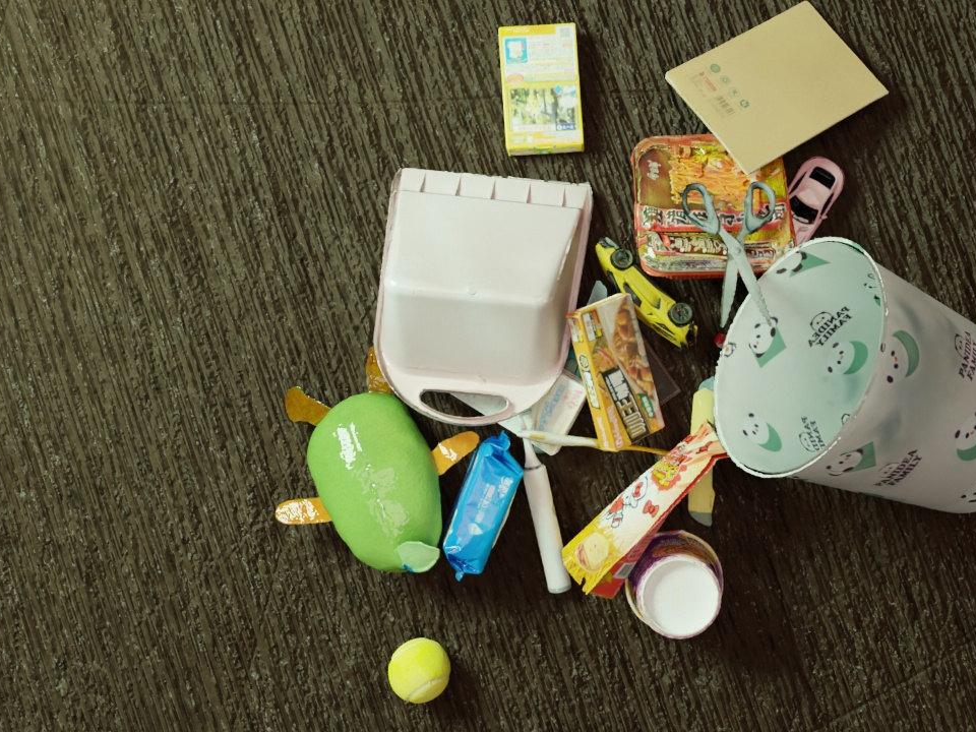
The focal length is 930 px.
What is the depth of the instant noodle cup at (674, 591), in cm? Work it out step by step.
Opposite edges: (674, 530), (674, 639)
True size ≈ 11.5 cm
Apparent size = 639 − 530 = 109 px
Distance from the camera = focal length × true size ÷ apparent size = 930 × 11.5 ÷ 109 = 98.1 cm
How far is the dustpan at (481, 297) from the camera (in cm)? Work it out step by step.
Opposite edges: (465, 172), (465, 427)
True size ≈ 27.5 cm
Apparent size = 427 − 172 = 255 px
Distance from the camera = focal length × true size ÷ apparent size = 930 × 27.5 ÷ 255 = 100.3 cm
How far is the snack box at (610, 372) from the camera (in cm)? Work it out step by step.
Opposite edges: (597, 302), (633, 445)
True size ≈ 15.5 cm
Apparent size = √((633 − 597)² + (445 − 302)²) = 147 px
Distance from the camera = focal length × true size ÷ apparent size = 930 × 15.5 ÷ 147 = 98.1 cm
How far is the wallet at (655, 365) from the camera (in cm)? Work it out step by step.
Opposite edges: (568, 354), (680, 391)
True size ≈ 13.1 cm
Apparent size = √((680 − 568)² + (391 − 354)²) = 118 px
Distance from the camera = focal length × true size ÷ apparent size = 930 × 13.1 ÷ 118 = 103.2 cm
